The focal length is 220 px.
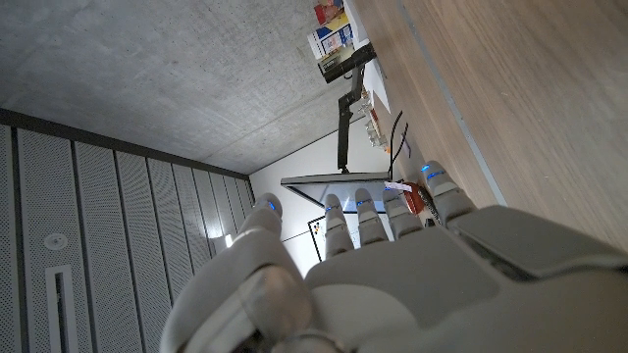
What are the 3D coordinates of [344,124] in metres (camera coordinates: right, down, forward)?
(0.132, -0.258, 0.962)

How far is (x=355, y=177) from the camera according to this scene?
0.67 m

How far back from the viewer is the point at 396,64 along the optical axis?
1.653 ft

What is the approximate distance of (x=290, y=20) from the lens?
108.9 cm

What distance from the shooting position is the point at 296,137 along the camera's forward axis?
87.85 inches

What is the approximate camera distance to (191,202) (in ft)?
5.83

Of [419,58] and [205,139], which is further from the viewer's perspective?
[205,139]

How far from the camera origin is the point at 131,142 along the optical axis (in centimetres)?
147.4

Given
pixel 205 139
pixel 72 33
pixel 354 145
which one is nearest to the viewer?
pixel 72 33

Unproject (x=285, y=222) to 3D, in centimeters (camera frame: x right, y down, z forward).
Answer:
(-34.6, 36.8, 250.2)

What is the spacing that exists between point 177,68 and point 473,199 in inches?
53.45

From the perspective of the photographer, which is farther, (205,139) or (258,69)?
(205,139)

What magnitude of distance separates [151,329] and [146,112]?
1154 mm

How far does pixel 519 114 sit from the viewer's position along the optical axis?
206mm

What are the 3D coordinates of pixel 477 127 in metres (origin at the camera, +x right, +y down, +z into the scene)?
(0.211, -0.071, 0.283)

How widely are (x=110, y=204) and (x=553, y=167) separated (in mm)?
1749

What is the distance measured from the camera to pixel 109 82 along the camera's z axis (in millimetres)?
1058

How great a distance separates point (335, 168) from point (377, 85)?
157.7cm

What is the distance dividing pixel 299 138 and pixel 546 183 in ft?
7.06

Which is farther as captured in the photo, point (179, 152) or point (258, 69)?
point (179, 152)

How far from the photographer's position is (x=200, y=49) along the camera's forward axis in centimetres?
106.7

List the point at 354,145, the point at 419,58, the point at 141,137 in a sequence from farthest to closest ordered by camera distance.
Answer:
1. the point at 354,145
2. the point at 141,137
3. the point at 419,58

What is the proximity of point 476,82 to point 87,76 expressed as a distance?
1.48 m
